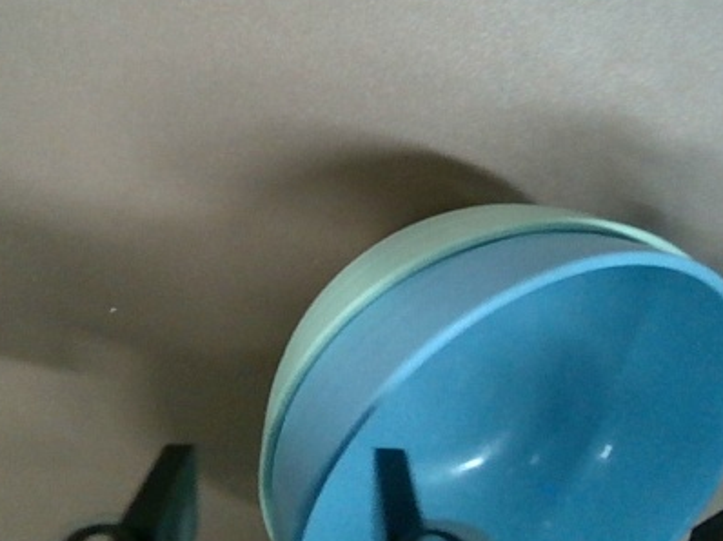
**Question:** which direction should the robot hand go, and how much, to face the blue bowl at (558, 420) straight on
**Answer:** right by 8.4 cm, up by 0.1 cm

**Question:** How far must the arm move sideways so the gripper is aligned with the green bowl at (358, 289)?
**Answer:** right by 1.8 cm

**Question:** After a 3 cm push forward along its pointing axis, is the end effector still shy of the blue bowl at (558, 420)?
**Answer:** yes

